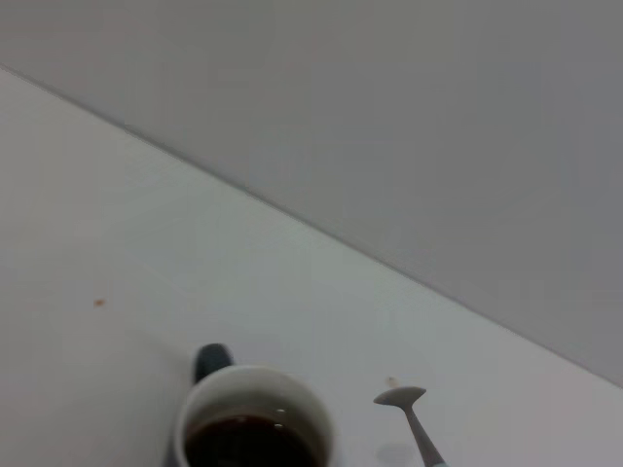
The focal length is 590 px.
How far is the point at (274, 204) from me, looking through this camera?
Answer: 55.5 cm
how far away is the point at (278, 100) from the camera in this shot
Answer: 47.9 cm
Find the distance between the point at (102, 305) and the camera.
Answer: 43.3 cm
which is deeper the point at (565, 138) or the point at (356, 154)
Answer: The point at (356, 154)
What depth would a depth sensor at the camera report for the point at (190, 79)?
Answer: 52.1 cm
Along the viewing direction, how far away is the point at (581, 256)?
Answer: 40.9 cm
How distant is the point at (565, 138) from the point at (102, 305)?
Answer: 33.5 cm
